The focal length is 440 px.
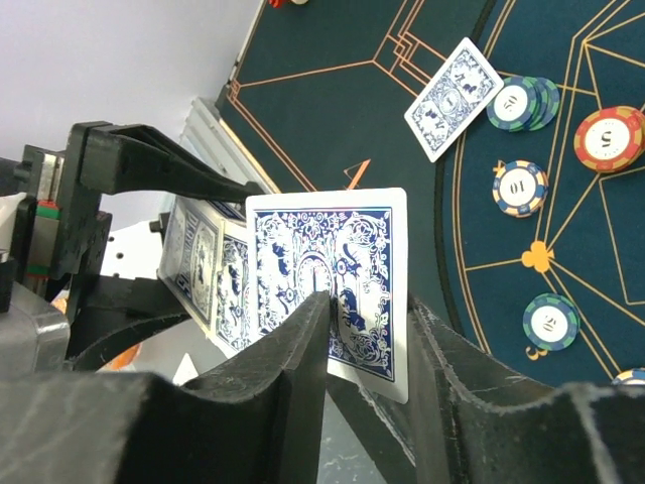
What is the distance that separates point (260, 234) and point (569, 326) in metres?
0.249

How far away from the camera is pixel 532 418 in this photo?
0.039 metres

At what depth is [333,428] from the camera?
48.4 cm

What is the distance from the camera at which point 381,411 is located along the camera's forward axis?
0.434 meters

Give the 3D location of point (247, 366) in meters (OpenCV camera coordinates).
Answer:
(-0.014, 0.024, 0.085)

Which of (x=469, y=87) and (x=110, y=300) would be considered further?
(x=469, y=87)

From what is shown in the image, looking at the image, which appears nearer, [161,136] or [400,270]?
[400,270]

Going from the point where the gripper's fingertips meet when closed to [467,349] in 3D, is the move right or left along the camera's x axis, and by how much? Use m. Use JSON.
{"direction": "right", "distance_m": 0.017}

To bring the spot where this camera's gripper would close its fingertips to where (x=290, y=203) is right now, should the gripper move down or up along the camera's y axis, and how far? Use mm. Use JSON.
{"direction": "up", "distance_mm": 41}

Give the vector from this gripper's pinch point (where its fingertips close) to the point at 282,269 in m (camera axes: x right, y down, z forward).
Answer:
(-0.028, -0.018, 0.013)

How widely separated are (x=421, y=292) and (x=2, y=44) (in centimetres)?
53.5

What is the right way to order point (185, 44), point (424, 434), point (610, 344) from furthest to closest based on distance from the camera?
1. point (185, 44)
2. point (610, 344)
3. point (424, 434)

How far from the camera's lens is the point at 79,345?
199mm

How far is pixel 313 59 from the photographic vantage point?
503 mm

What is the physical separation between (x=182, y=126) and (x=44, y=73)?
0.626ft

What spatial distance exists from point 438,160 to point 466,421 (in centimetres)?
35.4

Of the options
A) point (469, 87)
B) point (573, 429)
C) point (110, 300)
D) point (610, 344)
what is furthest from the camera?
point (469, 87)

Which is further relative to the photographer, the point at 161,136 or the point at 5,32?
the point at 5,32

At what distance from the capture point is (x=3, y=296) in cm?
12.9

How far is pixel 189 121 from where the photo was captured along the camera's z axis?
702 mm

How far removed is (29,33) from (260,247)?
1.738 feet

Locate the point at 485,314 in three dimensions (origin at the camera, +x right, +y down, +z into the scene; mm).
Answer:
(136, 60, 352)

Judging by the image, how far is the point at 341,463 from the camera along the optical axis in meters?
0.477

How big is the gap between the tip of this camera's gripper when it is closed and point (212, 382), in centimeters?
7.8

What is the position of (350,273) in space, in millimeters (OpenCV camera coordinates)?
(9, 10, 136)

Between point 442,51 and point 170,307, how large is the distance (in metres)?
0.308

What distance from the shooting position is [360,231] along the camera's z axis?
131 mm
